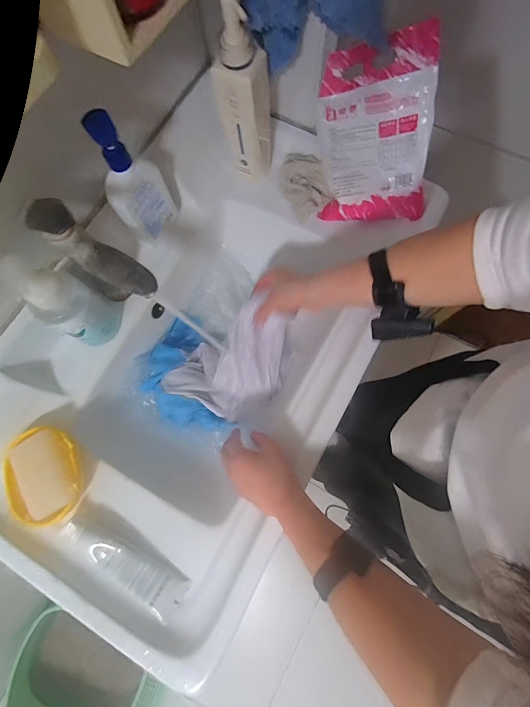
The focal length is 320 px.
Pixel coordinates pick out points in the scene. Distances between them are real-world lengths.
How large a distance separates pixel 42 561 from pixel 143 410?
23.5cm

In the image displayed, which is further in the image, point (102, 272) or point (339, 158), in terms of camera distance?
point (339, 158)

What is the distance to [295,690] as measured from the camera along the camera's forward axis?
3.931 feet

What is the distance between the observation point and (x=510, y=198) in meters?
0.699

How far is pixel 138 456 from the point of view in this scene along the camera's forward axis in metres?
0.503

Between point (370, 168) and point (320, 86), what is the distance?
0.140 m

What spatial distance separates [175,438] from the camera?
55.5cm

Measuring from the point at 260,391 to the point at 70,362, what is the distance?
1.013 feet

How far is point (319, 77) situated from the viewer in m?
0.480

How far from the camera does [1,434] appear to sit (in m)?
0.484

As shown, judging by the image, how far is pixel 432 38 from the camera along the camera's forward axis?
42.3cm

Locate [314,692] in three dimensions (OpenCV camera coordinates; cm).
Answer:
(18.6, 126.0, 120.6)

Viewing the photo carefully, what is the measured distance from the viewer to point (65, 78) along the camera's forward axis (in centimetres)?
43.9

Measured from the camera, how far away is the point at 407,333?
39.3 cm

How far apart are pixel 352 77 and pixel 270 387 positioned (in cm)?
47.6

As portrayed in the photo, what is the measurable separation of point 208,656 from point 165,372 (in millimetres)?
393

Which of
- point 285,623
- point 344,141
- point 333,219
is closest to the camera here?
point 344,141

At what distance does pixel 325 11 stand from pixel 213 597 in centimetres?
76.3

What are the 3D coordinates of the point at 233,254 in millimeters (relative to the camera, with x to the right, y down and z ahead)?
(-62, -194, 636)

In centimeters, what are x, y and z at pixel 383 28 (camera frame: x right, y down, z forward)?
(15.4, -42.3, 42.2)

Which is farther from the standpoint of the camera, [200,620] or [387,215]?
[387,215]

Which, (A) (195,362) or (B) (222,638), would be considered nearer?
(B) (222,638)

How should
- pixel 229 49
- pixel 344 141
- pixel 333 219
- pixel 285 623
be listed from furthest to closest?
pixel 285 623 > pixel 333 219 > pixel 344 141 > pixel 229 49
